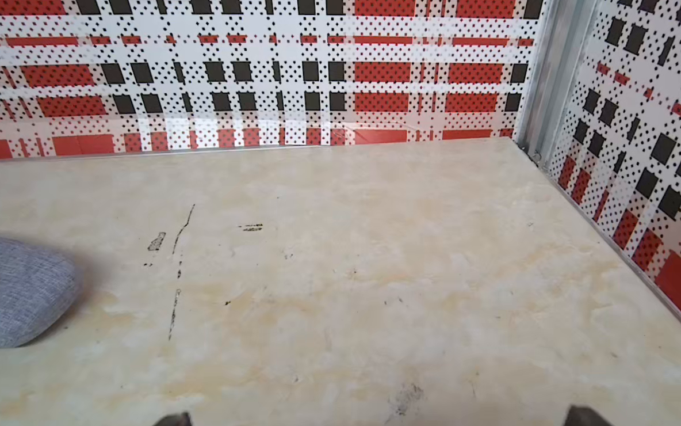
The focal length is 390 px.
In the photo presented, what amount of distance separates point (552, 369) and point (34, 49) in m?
0.571

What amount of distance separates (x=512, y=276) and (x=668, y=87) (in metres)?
0.217

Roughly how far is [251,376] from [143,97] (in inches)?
14.99

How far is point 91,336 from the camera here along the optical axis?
26.3 centimetres

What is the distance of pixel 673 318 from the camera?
252 millimetres

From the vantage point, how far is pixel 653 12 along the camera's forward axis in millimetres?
332

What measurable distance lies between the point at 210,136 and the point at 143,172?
104 mm

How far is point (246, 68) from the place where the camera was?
18.70 inches

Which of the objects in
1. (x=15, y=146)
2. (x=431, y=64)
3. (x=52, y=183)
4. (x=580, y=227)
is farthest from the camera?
(x=15, y=146)

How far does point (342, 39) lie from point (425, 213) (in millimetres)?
225

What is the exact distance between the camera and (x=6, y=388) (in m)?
0.237

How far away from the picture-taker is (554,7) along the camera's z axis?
42.4 centimetres

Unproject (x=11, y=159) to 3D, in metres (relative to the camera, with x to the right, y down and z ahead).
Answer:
(-0.397, -0.060, 0.509)

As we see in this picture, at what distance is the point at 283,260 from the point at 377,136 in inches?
10.03

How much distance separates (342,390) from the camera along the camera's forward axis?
0.224 m

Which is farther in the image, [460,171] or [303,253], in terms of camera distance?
[460,171]

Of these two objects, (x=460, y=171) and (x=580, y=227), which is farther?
(x=460, y=171)

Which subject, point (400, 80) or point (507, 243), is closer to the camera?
point (507, 243)

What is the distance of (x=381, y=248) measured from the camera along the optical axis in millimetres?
323

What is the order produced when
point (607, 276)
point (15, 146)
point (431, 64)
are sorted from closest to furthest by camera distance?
point (607, 276)
point (431, 64)
point (15, 146)

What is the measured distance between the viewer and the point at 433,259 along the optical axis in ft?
1.015

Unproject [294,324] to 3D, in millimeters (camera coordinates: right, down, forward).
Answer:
(-30, 71, 263)

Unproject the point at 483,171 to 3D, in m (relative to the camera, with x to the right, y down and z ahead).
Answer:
(0.160, -0.043, 0.418)
